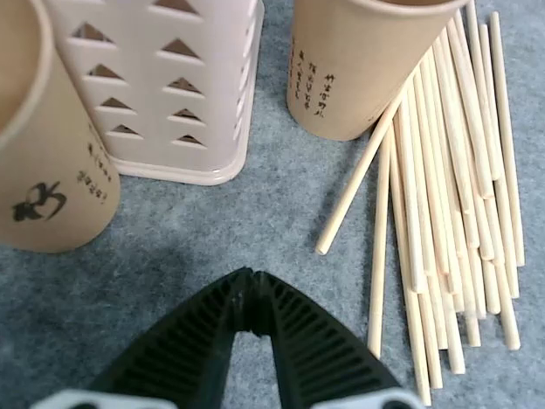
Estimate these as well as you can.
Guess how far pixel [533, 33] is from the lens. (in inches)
11.0 in

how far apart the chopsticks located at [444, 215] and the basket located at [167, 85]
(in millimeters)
137 mm

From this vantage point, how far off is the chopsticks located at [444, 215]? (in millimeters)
187 mm

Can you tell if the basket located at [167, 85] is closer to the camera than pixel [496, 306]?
yes

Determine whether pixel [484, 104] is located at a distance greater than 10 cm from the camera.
yes

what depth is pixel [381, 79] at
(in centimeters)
16.2 cm

